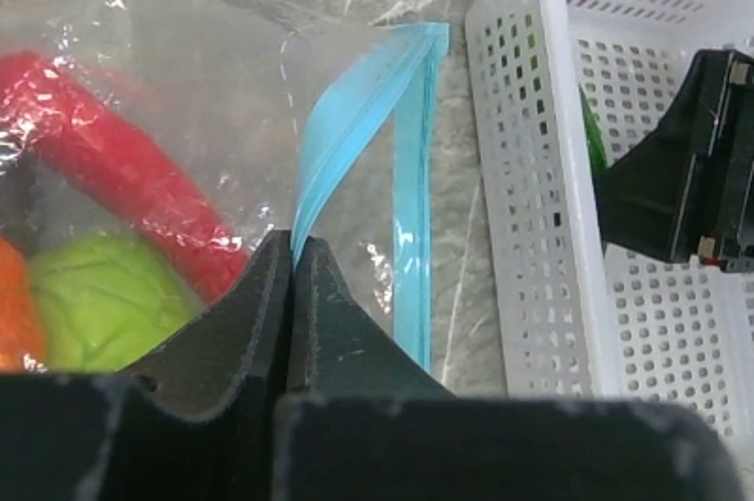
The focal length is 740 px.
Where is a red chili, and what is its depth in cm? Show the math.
Position in the image: (29, 98)
Endpoints: (92, 196), (144, 134)
Span in pixels = √((144 - 92)² + (196 - 134)²) = 81 px
Actual span ≈ 3.3 cm
Distance from the camera = focal length · actual span / span in pixels = 740 · 3.3 / 81 = 30.1 cm
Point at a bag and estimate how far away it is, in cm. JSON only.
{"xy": [21, 183], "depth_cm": 26.8}
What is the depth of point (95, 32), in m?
0.319
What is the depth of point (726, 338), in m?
0.472
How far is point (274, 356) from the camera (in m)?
0.086
